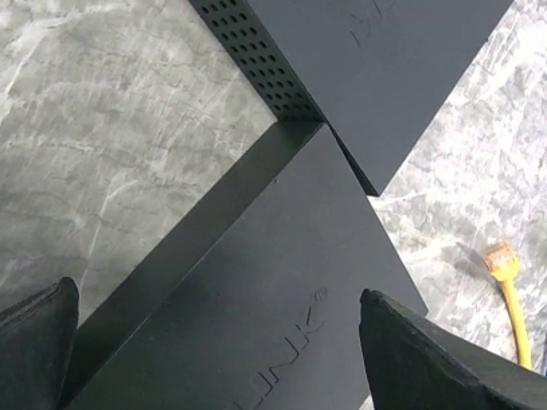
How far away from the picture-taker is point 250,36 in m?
0.157

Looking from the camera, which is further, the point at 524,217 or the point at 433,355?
the point at 524,217

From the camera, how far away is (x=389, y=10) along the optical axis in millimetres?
180

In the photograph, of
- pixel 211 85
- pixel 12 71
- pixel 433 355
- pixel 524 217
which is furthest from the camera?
pixel 524 217

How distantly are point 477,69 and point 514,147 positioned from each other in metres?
0.055

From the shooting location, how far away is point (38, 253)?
0.143m

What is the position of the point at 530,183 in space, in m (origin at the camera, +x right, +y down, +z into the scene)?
(0.144, -0.012, 0.305)

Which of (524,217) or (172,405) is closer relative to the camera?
(172,405)

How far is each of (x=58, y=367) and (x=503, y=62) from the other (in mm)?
246

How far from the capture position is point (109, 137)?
0.151 meters

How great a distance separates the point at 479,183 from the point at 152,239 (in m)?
0.179

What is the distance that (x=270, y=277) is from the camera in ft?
0.534

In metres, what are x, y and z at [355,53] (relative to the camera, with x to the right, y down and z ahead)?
(0.026, -0.048, 0.173)

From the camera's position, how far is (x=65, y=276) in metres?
0.148

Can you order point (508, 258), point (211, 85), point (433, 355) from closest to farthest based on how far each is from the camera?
point (433, 355) → point (211, 85) → point (508, 258)

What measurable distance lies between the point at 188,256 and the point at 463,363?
0.274ft

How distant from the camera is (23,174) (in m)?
0.138

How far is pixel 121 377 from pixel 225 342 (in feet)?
0.108

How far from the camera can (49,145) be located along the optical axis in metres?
0.141

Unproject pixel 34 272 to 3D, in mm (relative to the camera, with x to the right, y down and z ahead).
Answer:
(-67, 19, 142)

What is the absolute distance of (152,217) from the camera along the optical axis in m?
0.163

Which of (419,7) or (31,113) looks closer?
(31,113)
